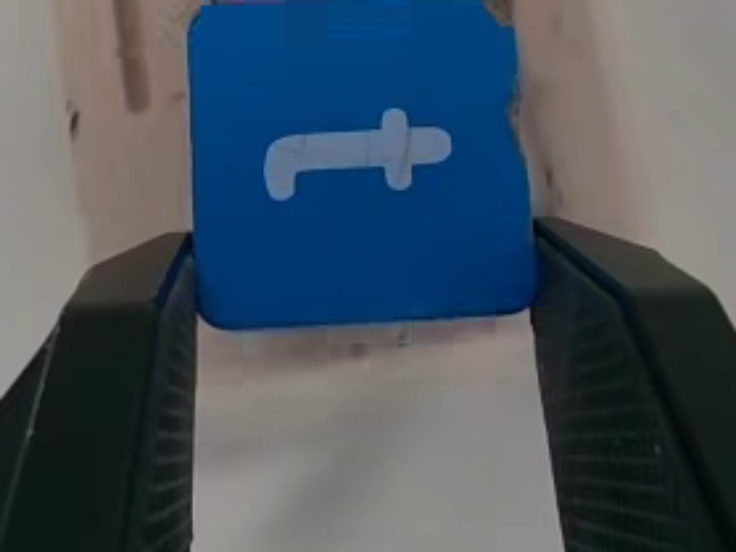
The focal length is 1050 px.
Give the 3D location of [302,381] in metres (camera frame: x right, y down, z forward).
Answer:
(-0.007, 0.011, 0.113)

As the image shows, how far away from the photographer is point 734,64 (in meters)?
0.12

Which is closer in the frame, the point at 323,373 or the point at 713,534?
the point at 713,534

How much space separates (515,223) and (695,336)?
0.086 feet

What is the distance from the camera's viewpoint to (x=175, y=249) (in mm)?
91

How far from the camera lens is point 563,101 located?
0.11 meters

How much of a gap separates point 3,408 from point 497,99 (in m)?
0.05

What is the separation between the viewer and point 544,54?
113 millimetres

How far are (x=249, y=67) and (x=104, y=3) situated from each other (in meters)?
0.03

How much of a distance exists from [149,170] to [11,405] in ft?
0.17

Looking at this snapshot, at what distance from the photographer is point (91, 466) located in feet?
0.21

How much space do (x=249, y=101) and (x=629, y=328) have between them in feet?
0.14

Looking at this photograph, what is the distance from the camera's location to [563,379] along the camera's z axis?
0.294 feet

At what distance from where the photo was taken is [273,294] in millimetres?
94

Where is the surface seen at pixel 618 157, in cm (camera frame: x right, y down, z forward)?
(2.7, -1.3, 11.3)

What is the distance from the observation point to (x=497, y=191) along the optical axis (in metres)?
0.10

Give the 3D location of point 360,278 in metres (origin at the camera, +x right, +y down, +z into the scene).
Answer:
(-0.001, 0.000, 0.094)

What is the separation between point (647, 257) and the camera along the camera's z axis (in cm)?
8.6

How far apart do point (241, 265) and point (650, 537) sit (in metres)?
0.04
